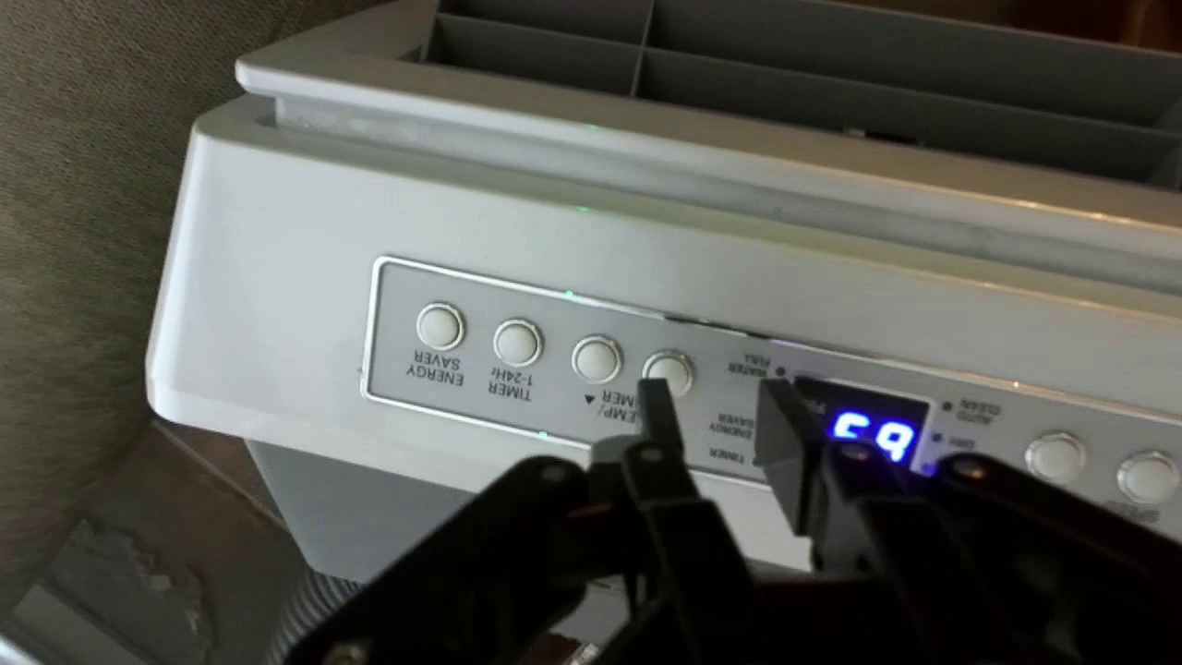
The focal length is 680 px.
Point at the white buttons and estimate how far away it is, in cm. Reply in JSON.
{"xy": [597, 359], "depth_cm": 21.1}
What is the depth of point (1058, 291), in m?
0.191
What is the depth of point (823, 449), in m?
0.133
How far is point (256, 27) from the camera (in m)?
0.338
